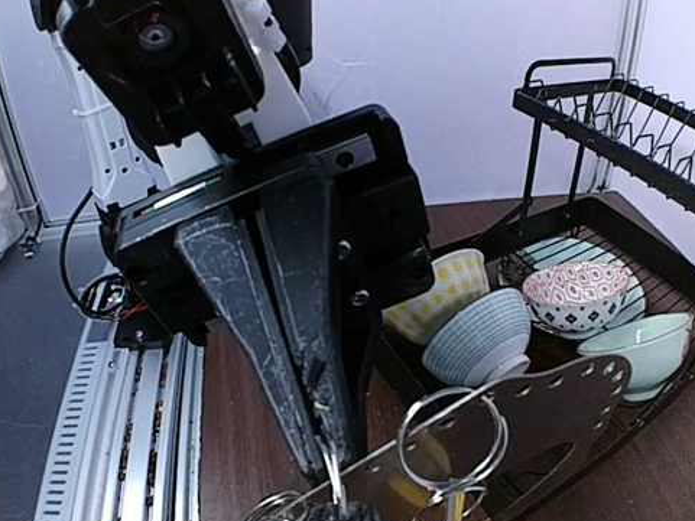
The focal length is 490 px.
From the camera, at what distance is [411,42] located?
659 mm

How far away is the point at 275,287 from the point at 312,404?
31 millimetres

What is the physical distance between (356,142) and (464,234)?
0.573m

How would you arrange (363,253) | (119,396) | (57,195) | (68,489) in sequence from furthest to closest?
(57,195) → (119,396) → (68,489) → (363,253)

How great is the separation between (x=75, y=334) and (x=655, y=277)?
74.4 centimetres

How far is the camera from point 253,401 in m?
0.465

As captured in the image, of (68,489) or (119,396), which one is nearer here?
(68,489)

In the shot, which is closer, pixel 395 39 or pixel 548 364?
pixel 548 364

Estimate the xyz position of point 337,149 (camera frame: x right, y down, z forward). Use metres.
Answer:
(-0.003, -0.035, 0.153)

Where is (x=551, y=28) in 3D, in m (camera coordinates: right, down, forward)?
(0.325, -0.369, 0.675)

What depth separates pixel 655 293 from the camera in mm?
546

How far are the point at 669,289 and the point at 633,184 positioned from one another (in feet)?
0.958

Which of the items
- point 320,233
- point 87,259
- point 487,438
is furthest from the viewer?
point 87,259

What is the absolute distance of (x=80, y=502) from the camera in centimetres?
35.9

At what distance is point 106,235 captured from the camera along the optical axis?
505 millimetres

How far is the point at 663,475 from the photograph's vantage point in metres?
0.370

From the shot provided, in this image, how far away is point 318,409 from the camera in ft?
0.346

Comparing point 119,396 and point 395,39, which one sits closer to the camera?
point 119,396

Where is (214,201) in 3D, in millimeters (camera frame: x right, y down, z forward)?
(-39, -17, 140)

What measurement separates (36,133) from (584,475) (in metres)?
0.829

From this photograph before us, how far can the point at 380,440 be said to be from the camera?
1.401 ft

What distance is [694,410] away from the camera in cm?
42.4

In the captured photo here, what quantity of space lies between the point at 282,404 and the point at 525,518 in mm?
334
